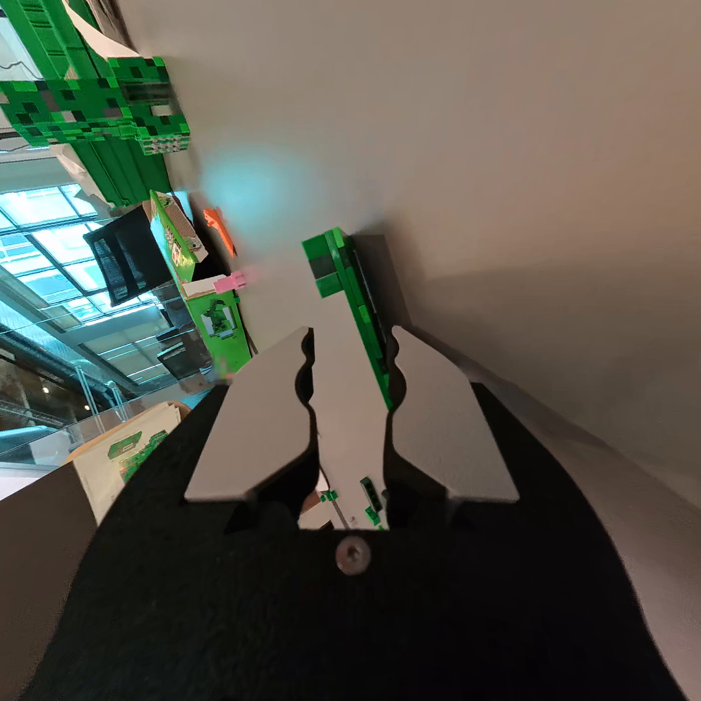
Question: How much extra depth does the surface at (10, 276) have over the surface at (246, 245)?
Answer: 12.5 feet

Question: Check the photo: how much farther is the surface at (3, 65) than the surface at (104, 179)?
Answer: 6.9 feet

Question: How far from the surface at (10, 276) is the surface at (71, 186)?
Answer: 6.5 feet

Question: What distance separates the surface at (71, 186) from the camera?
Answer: 10.9 feet

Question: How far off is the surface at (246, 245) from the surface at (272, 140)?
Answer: 0.5 feet

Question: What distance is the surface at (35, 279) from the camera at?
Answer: 14.3 feet

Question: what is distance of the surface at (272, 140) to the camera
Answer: 0.6 feet

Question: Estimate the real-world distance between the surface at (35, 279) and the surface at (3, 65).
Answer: 9.1 feet

